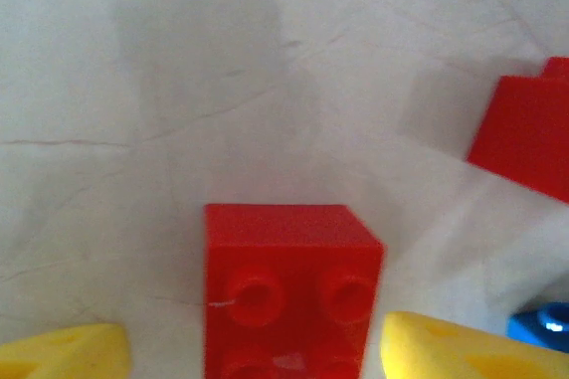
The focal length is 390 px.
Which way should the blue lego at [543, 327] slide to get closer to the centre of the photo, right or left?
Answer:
left
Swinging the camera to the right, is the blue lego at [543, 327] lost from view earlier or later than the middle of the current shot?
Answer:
later
